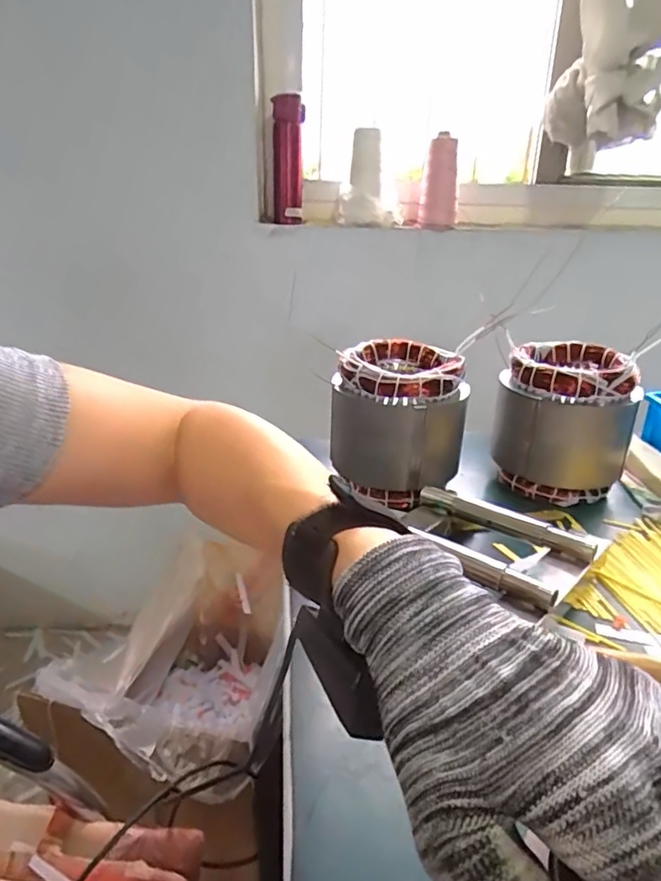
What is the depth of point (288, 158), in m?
1.02
